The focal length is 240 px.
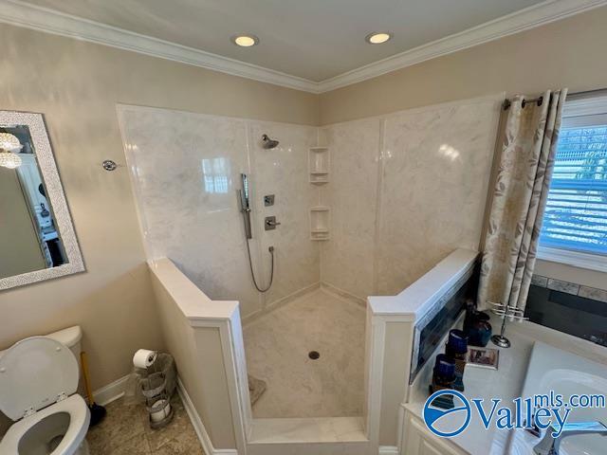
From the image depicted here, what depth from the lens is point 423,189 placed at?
2082 millimetres

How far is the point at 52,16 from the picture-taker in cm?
131

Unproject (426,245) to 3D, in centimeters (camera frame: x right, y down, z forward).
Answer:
(112, 17, 215)

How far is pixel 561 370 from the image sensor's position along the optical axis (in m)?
1.44

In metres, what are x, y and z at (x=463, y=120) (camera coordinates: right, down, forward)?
(1.21, -0.81, 1.78)

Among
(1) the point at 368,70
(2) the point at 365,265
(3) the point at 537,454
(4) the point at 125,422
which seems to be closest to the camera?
(3) the point at 537,454

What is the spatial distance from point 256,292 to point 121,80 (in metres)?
2.13

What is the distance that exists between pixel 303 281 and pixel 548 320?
7.33ft

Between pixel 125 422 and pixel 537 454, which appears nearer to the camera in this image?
pixel 537 454

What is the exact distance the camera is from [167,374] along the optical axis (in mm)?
1746

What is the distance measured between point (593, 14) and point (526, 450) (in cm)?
223

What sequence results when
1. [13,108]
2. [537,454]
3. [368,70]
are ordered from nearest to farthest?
[537,454] → [13,108] → [368,70]

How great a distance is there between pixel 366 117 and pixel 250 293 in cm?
221

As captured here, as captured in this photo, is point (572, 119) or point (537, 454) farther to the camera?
point (572, 119)

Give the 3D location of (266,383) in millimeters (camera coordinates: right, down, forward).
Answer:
(-293, 1252, 1894)

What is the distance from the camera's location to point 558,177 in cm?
153

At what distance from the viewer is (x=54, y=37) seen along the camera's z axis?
53.2 inches

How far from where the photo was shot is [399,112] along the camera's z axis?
212 centimetres

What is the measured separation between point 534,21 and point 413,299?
1815 millimetres

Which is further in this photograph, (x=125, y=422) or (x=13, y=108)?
(x=125, y=422)

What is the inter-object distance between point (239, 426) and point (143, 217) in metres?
1.52

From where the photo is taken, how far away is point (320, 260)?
3211 mm

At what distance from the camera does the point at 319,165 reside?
290 cm
